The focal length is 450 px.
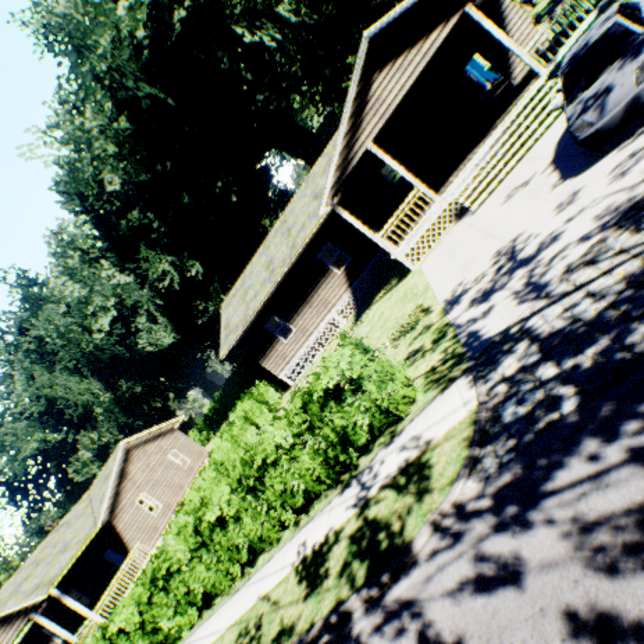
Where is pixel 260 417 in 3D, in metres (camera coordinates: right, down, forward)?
(-3.33, 5.21, 23.37)

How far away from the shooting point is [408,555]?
630cm

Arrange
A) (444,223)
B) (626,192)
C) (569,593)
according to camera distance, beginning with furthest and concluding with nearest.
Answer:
(444,223), (626,192), (569,593)

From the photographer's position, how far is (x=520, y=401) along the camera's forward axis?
264 inches

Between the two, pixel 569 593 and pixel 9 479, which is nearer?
pixel 569 593

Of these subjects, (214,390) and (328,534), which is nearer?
(328,534)

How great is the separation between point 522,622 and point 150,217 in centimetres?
3593

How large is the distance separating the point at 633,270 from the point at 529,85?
14263mm

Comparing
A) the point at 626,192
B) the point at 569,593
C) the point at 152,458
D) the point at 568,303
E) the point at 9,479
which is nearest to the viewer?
the point at 569,593

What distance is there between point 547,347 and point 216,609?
10.8 metres

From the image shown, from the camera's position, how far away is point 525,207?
1246cm

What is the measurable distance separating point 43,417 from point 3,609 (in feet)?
200

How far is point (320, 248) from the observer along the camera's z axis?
24.0 meters

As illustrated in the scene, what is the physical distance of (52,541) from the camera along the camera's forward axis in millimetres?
24652

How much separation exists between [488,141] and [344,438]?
41.8 feet

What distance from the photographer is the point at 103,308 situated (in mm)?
56169

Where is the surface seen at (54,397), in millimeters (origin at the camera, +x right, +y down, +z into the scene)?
(-37830, 10658, 59297)

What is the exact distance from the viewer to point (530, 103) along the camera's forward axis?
55.5 ft

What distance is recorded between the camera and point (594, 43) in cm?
1080

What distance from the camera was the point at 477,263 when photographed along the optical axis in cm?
1270

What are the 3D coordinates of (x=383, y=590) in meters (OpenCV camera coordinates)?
(0.90, 3.99, 6.36)

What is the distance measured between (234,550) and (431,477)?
702 centimetres

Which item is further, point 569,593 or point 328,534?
point 328,534
